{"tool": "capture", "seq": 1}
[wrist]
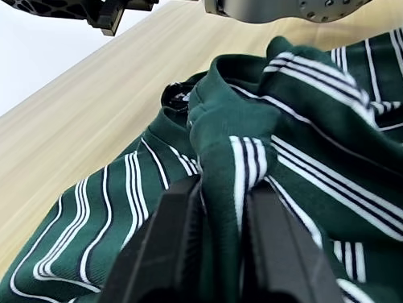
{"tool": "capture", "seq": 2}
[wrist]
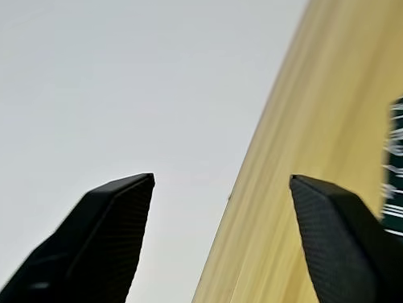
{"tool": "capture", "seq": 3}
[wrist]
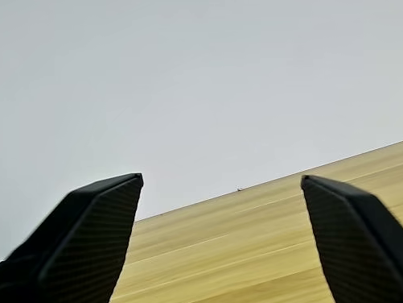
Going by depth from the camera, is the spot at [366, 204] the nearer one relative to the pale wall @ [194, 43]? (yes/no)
yes
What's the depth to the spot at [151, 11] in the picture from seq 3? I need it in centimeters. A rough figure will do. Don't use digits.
seventy-one centimetres
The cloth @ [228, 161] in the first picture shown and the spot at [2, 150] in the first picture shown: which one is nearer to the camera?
the cloth @ [228, 161] in the first picture shown
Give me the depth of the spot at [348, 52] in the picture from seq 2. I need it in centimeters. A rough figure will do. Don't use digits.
forty-two centimetres
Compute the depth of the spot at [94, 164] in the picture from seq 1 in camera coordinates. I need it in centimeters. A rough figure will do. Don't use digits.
twenty-four centimetres
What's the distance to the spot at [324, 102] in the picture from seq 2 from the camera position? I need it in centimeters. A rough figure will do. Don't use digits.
forty-three centimetres
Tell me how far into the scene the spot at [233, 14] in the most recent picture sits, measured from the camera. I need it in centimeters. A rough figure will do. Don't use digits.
seventy-one centimetres
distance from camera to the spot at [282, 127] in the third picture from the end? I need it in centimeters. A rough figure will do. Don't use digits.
eleven centimetres
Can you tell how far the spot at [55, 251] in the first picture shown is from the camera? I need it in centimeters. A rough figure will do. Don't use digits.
fourteen centimetres
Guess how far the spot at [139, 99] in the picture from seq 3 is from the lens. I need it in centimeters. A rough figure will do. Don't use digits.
seventy-five centimetres
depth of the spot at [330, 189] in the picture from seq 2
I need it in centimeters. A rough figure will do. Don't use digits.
seven centimetres
